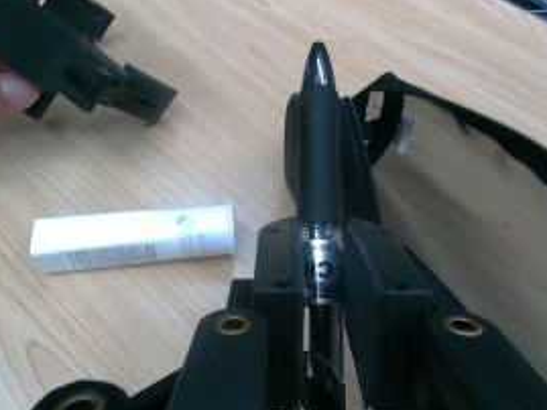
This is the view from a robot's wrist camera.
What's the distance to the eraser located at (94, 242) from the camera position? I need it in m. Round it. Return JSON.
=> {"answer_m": 0.19}
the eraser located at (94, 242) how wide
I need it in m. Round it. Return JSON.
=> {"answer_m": 0.02}
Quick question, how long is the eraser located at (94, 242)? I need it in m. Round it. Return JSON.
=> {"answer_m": 0.09}
